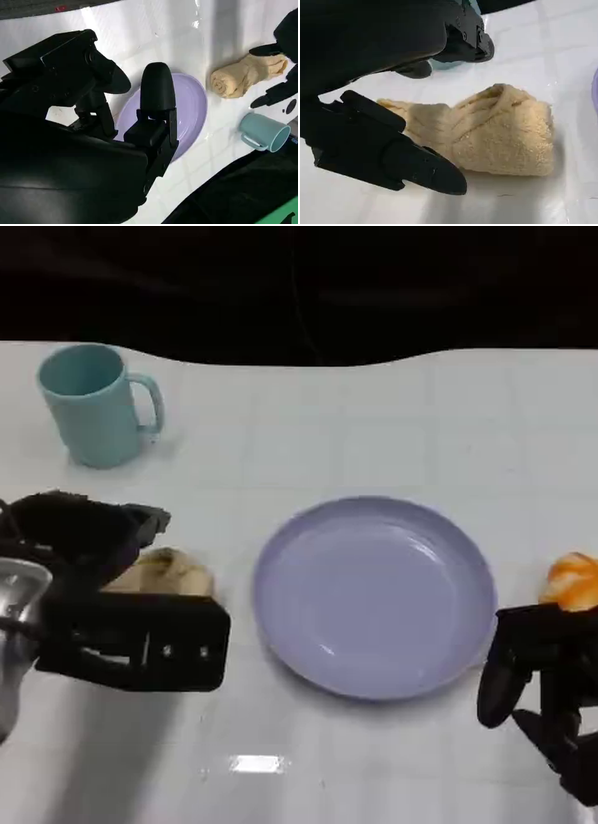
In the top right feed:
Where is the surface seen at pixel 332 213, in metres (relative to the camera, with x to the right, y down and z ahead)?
(-0.120, 0.105, 0.238)

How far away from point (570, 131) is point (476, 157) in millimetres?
88

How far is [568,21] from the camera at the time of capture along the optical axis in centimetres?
31.7

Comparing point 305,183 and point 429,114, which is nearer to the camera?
point 429,114

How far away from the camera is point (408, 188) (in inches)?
8.69

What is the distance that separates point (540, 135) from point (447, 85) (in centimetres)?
19.3

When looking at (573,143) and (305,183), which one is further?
(305,183)

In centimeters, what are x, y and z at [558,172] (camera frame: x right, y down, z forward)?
(8.2, 4.6, 17.2)

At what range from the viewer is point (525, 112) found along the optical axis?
15.9cm

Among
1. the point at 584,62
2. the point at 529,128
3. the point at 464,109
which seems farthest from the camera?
the point at 584,62

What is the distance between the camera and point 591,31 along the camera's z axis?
0.281m

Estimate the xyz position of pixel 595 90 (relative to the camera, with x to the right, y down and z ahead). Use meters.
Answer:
(0.114, -0.017, 0.176)

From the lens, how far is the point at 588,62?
0.799 ft

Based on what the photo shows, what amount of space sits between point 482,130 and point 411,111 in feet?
0.219

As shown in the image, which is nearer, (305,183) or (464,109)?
(464,109)

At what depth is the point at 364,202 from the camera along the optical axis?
0.231 metres

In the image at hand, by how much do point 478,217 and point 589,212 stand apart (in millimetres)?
74

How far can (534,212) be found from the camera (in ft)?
0.522

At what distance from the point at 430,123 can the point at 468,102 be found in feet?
0.115

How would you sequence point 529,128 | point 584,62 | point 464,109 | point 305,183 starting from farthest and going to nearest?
point 305,183 → point 584,62 → point 464,109 → point 529,128

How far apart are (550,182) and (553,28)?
0.239 metres

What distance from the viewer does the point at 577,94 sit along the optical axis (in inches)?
8.58

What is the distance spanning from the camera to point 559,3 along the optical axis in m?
0.368
